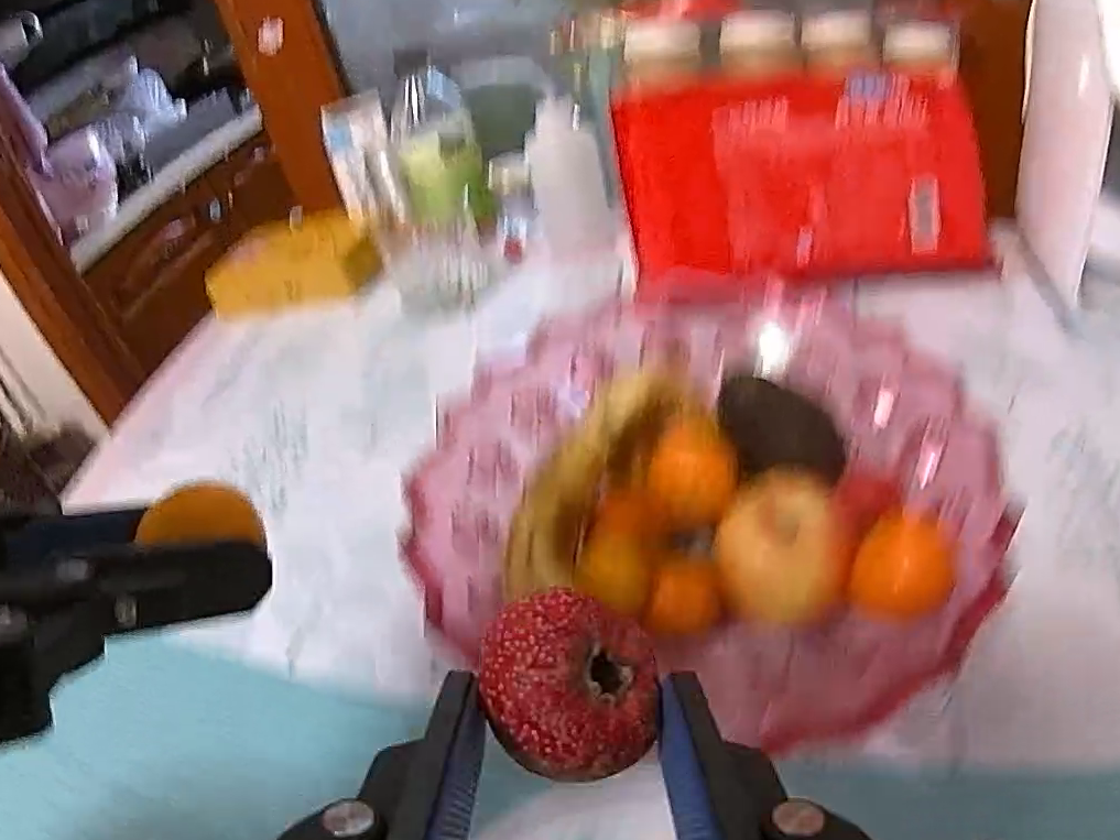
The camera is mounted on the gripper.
If you spun the picture half a turn, which of the red pomegranate or the orange @ (198, 515) would sit higher in the frame?
Answer:
the red pomegranate
In a horizontally flipped copy of this photo, which side of the orange @ (198, 515) would the red pomegranate be on: right or left?
Answer:
left
Tap the orange @ (198, 515) on its right side, camera view. Does the orange @ (198, 515) end up farther or closer, relative to the red pomegranate?
Answer:
farther
Pulling the bowl @ (877, 702) toward the side edge of the photo it's closest to: right or left?
Answer:
right
